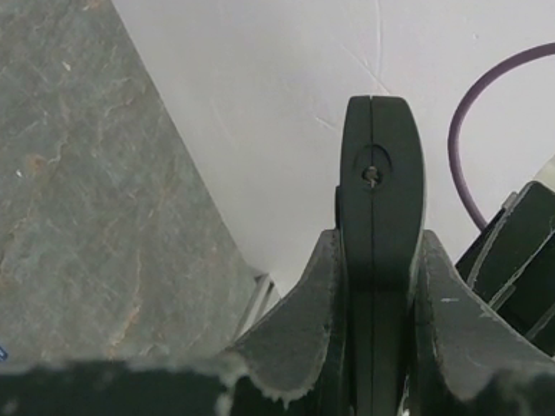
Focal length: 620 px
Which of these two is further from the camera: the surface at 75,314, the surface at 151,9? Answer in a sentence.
Of the surface at 75,314 and the surface at 151,9, the one with the larger depth is the surface at 151,9.
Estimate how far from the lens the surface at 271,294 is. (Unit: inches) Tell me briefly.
The depth at the surface at 271,294 is 33.4 inches.
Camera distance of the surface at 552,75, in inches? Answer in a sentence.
The range from the camera to the surface at 552,75 is 27.1 inches.
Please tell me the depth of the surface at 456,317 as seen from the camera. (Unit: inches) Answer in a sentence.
The estimated depth of the surface at 456,317 from the camera is 3.5 inches.
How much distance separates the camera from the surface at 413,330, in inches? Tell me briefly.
The depth of the surface at 413,330 is 4.3 inches.
